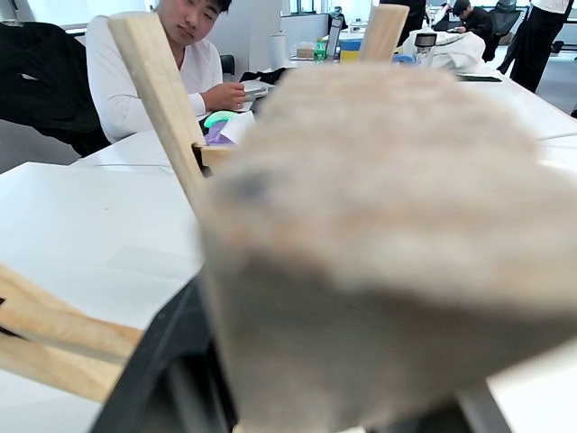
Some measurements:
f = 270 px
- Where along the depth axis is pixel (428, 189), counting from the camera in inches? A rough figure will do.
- Approximately 2 inches.
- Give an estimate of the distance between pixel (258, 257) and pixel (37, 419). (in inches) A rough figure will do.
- They're about 12 inches apart.
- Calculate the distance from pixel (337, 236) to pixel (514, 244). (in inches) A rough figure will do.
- About 1 inch, straight-line.
